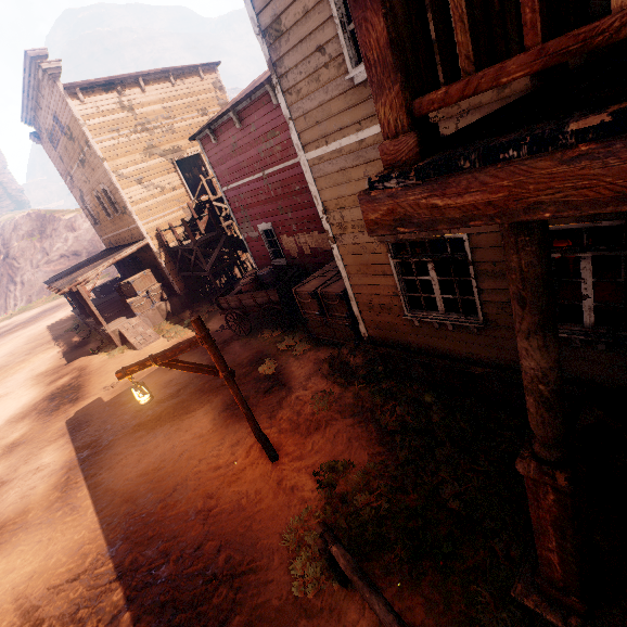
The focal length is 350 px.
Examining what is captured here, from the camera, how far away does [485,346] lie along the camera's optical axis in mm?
5611

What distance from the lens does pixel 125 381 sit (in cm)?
1349

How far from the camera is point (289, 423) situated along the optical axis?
791cm

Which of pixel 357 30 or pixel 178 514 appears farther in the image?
pixel 178 514

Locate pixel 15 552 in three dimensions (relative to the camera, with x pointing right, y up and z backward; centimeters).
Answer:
(-630, -506, -748)

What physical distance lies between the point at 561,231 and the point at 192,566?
7253 mm

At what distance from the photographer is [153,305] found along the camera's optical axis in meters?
18.2

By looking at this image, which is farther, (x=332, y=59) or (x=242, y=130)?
(x=242, y=130)

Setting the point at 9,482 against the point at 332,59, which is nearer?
the point at 332,59

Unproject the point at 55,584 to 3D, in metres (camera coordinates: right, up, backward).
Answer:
(-4.66, -4.89, -6.41)

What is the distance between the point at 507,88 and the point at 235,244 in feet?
51.4

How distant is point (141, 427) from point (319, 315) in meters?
6.05

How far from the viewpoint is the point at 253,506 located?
6321mm

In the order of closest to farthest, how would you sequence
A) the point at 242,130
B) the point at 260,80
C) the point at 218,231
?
the point at 260,80 < the point at 242,130 < the point at 218,231

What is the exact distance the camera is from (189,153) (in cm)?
1858

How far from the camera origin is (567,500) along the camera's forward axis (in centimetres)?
236

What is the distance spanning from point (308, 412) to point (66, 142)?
66.6 feet

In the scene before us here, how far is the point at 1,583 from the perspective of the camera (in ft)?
22.6

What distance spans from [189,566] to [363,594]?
3.44 metres

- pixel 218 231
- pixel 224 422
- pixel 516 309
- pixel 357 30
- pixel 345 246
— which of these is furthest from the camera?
pixel 218 231

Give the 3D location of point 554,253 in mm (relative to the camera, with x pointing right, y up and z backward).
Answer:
(2888, 724, -4116)

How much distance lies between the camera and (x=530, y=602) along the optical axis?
10.2ft

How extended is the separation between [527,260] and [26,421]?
17.5m
